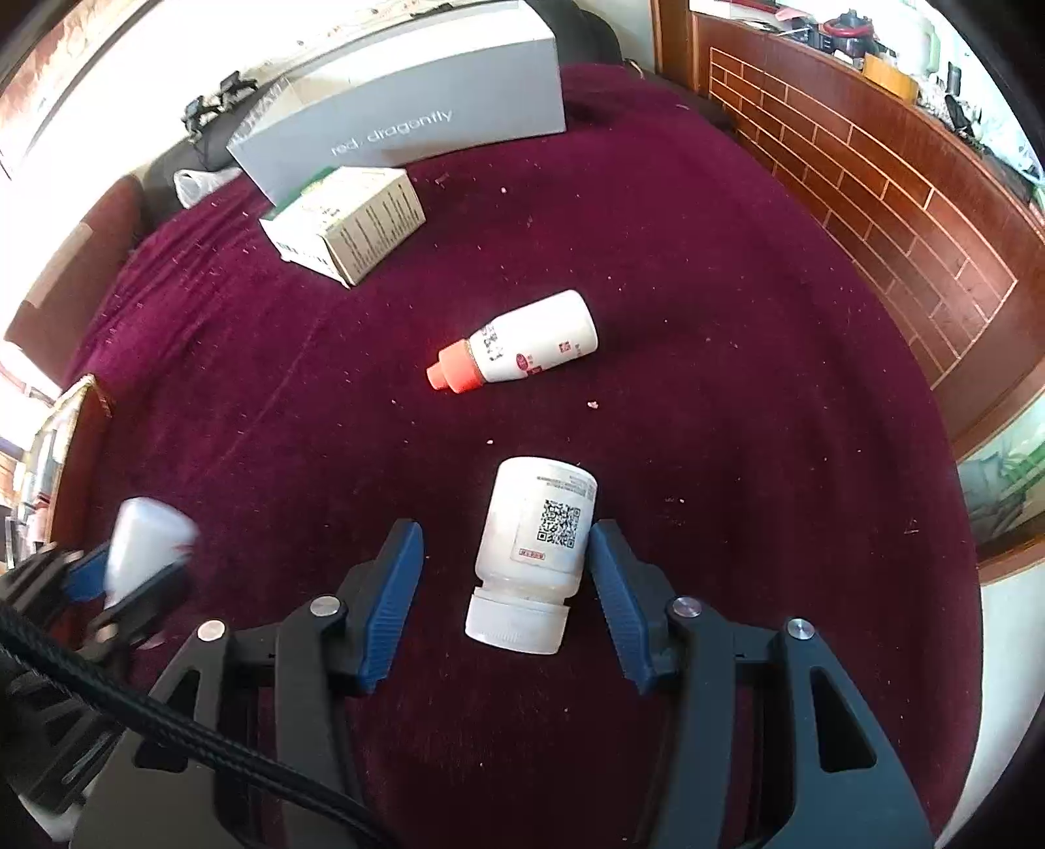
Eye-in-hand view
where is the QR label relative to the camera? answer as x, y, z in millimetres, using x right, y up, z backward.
(16, -26, -108)
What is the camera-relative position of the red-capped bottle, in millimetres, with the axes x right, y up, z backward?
(7, 31, -142)
